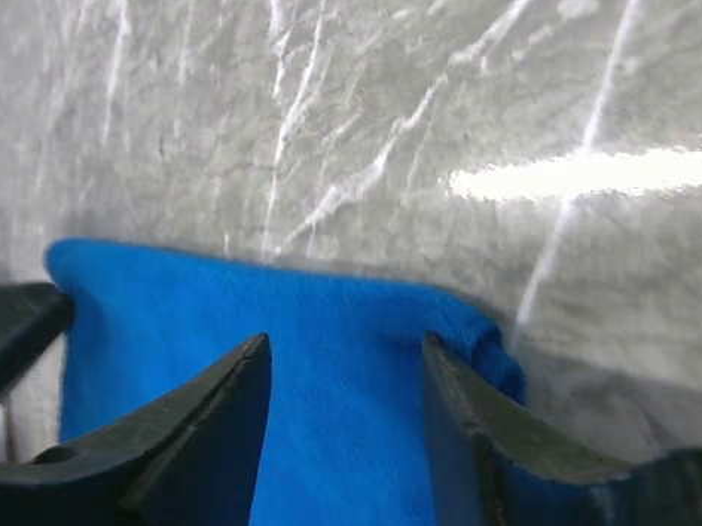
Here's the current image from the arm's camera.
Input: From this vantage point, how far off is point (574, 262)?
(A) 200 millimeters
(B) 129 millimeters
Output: B
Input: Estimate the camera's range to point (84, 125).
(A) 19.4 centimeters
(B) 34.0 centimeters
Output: B
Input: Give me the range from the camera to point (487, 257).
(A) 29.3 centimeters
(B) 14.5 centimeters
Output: B
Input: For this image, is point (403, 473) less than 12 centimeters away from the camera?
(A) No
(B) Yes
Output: A
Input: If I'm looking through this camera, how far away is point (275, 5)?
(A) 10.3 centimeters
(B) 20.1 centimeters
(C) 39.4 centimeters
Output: B
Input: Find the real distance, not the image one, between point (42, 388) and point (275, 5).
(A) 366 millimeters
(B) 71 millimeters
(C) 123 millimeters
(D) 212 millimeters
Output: A
